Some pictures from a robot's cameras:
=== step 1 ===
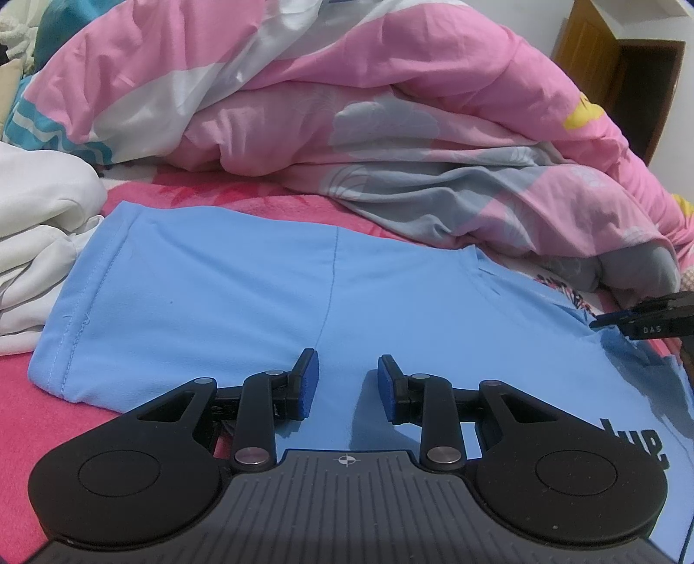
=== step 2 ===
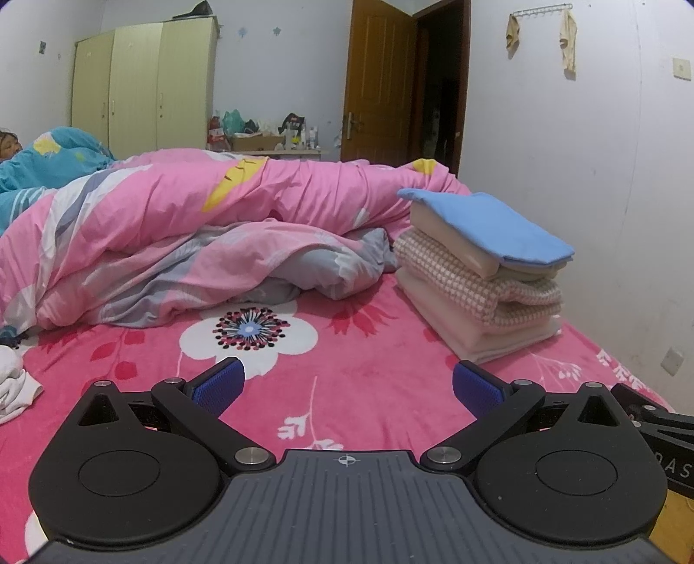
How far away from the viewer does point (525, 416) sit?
7.5 cm
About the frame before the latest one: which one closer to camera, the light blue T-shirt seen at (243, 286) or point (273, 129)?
the light blue T-shirt seen at (243, 286)
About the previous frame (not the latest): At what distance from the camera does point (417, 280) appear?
23.9 cm
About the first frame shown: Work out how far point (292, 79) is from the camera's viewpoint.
21.4 cm
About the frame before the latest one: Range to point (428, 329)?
19.9 cm
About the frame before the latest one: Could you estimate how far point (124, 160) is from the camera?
23.2 cm
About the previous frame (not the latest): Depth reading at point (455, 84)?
24.2 cm
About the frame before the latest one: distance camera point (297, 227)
23.5 cm
